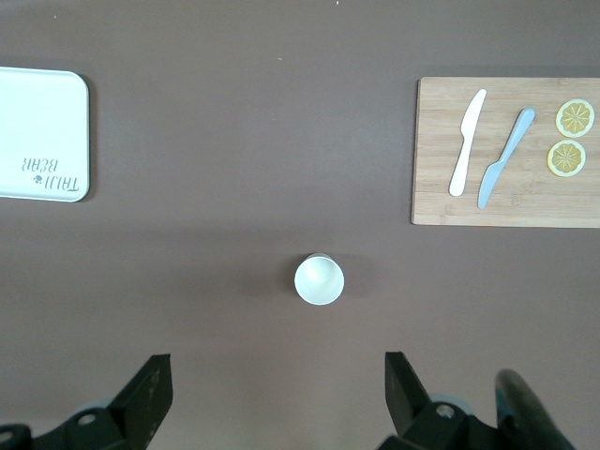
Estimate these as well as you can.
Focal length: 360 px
### the camera and point column 377, row 150 more than 30 cm apart? Reply YES or NO.
YES.

### 100 cm: is point column 526, row 345 farther than that from the camera? Reply YES or NO.
NO.

### In this picture, how far from the camera is point column 202, row 277?
65.0 cm.

### Depth to point column 198, row 243, please.
64.2 cm.

### how far is point column 526, row 345 from point column 264, row 211 in real life
52.2 cm.

### Compute the depth of point column 264, row 211 in camera coordinates.
63.1 cm.

